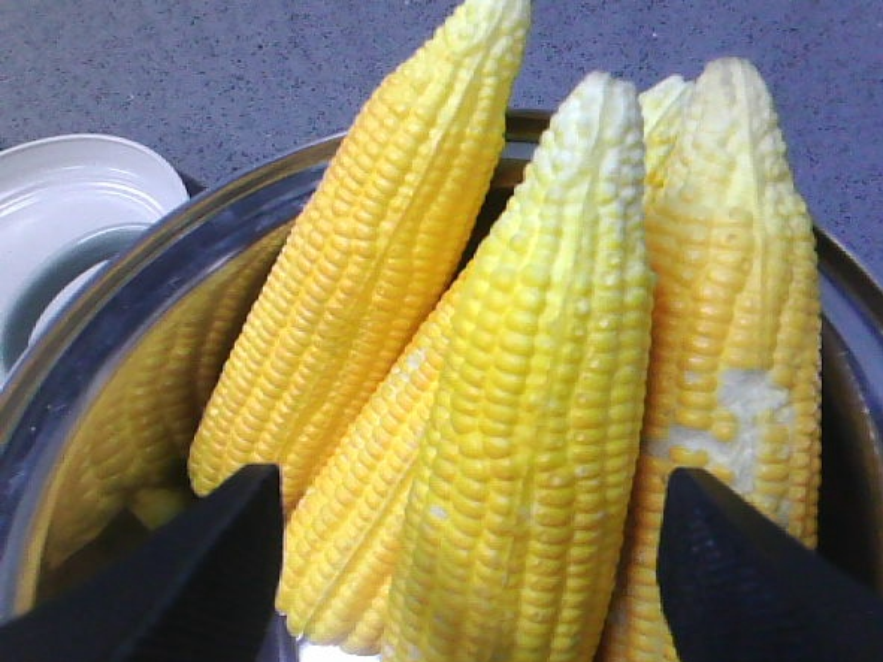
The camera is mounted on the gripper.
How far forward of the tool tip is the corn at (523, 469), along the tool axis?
approx. 1.1in
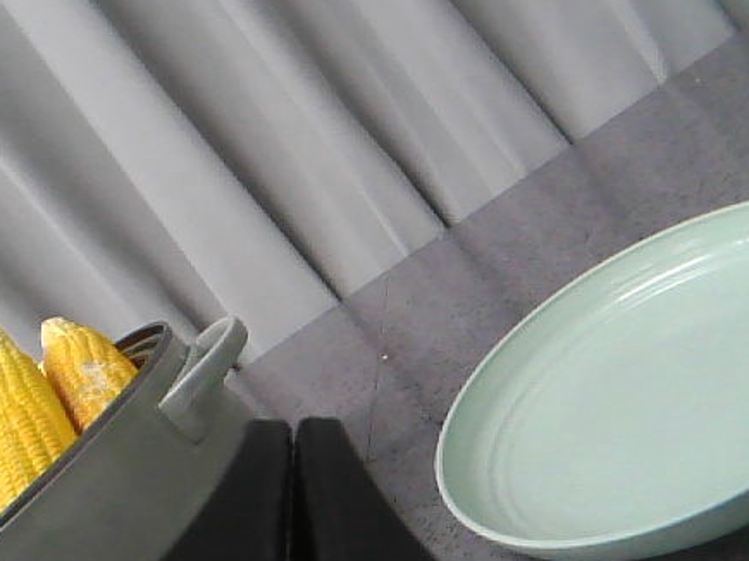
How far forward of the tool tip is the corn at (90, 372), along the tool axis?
approx. 12.3in
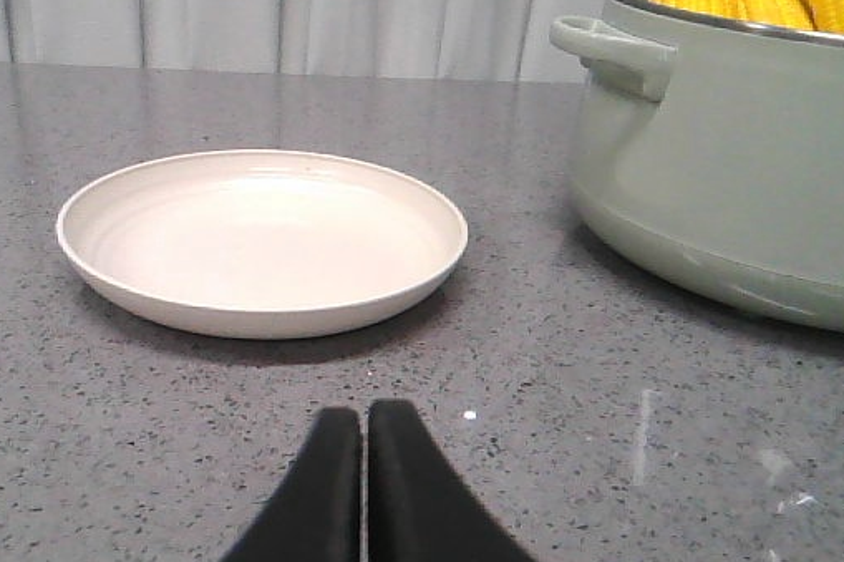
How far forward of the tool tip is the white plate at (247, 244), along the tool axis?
approx. 11.6in
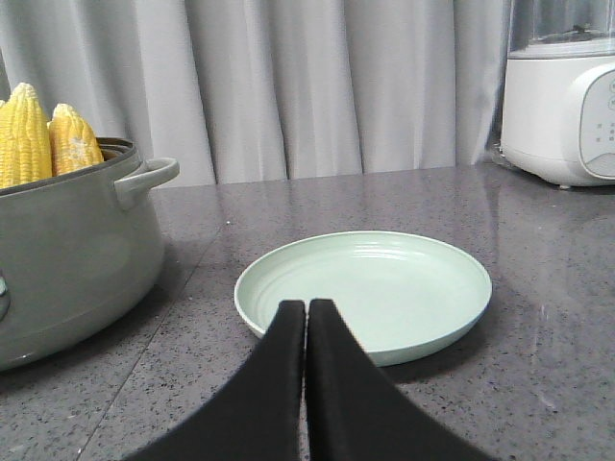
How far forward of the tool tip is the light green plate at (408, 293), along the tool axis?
approx. 9.4in
